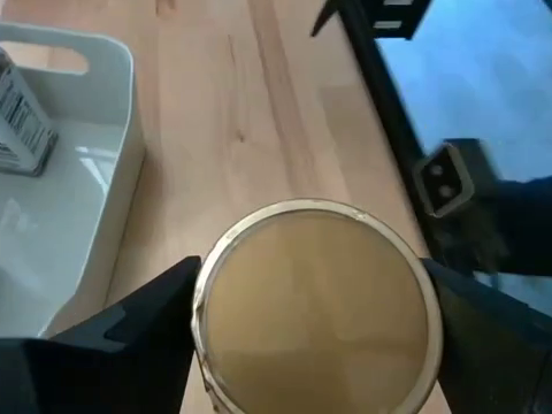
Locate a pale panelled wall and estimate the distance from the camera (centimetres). I don't see any pale panelled wall in this image.
Locate the tan-topped jar and estimate the distance from the camera (centimetres). (319, 301), 8.8 centimeters
